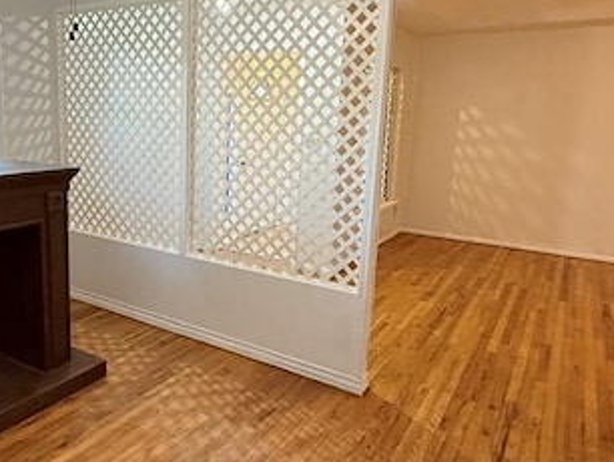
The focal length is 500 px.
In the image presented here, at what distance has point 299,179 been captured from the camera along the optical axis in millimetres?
2894

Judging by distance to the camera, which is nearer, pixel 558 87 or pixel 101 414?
pixel 101 414

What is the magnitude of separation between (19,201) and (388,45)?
1904mm

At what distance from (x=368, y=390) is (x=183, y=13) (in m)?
2.40

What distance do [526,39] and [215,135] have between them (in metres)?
4.06

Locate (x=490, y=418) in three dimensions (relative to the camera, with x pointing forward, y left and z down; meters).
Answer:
(2.64, -0.83, 0.89)

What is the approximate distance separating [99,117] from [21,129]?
0.60 meters

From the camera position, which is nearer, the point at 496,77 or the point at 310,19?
the point at 310,19

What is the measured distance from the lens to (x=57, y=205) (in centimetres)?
229

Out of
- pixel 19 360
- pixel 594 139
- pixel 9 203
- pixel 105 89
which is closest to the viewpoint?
pixel 9 203

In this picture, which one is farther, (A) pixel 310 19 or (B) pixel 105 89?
(B) pixel 105 89

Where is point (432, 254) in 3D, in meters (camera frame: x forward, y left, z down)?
(5.63, -1.24, 0.22)

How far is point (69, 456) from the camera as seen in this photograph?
6.55 ft

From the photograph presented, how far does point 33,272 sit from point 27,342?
16.0 inches

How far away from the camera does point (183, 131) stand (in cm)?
303

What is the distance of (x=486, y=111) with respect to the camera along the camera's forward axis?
19.5 ft

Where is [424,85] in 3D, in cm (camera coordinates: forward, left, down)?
(620, -131, -176)

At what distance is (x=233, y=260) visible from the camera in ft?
10.1

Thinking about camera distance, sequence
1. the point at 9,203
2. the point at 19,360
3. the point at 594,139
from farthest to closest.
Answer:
1. the point at 594,139
2. the point at 19,360
3. the point at 9,203

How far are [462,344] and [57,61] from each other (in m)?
3.46

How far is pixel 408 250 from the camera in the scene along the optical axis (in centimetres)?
574

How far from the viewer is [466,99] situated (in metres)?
6.03

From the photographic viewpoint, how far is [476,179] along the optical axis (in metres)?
6.14
